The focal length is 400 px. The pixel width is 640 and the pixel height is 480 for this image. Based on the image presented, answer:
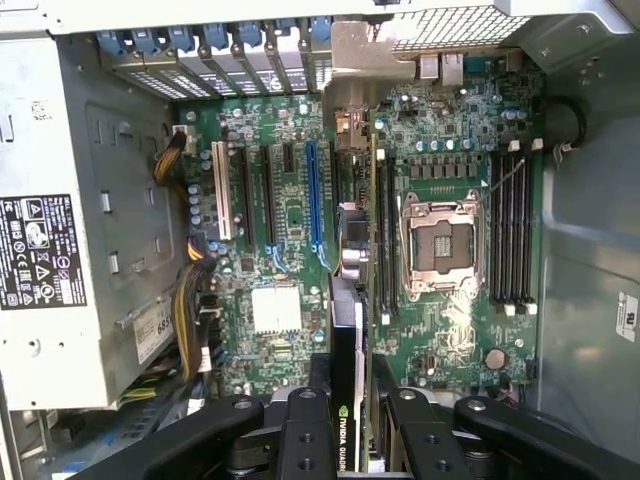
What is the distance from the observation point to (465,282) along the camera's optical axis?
14.43 inches

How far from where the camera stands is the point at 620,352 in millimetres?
271

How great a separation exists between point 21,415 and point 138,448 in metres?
0.23

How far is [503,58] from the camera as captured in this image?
12.81 inches

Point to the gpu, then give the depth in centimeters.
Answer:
[350,301], 14.6 centimeters

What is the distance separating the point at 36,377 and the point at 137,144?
0.541 feet

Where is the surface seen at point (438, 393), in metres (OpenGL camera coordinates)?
(0.117, -0.148, -0.391)

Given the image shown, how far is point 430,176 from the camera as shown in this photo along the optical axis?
0.35 meters

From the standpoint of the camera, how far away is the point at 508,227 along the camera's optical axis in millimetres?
359

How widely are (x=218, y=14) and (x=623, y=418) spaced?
0.36m

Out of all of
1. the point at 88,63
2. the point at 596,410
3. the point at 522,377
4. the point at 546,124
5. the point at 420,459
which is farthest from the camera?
the point at 522,377

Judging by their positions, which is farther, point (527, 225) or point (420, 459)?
point (527, 225)

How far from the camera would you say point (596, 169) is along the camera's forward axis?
0.960 ft

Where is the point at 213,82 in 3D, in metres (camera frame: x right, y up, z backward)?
(-0.080, 0.120, -0.292)

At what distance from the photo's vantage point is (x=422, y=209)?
13.88 inches

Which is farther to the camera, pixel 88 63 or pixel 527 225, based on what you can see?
pixel 527 225

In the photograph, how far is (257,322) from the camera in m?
0.38

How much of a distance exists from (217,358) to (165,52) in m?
0.26
